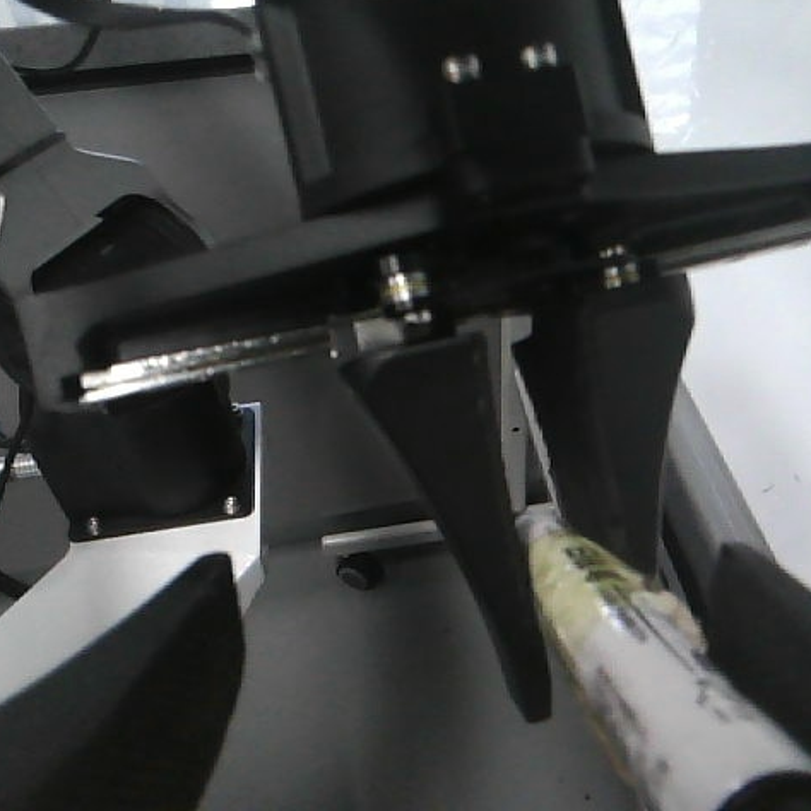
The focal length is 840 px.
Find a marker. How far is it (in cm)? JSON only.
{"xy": [645, 673], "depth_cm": 10.2}
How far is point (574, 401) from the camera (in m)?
0.159
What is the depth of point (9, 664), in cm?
41.6
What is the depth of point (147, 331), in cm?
14.1
